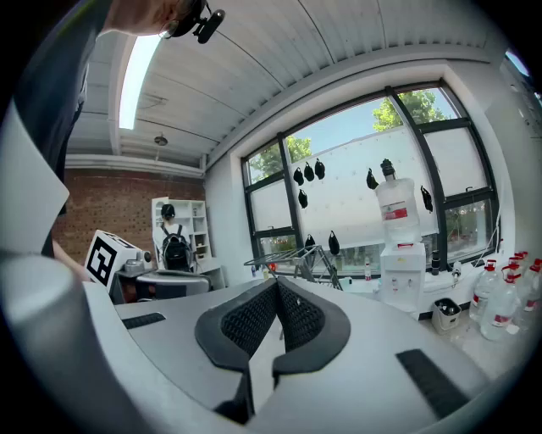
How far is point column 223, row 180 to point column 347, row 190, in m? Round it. 2.1
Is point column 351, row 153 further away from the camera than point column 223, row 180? No.
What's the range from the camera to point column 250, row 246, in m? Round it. 2.2
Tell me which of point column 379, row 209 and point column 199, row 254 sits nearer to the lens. point column 379, row 209
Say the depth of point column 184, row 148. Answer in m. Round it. 2.0
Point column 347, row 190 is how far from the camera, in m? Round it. 1.4
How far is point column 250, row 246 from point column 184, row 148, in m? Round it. 2.3
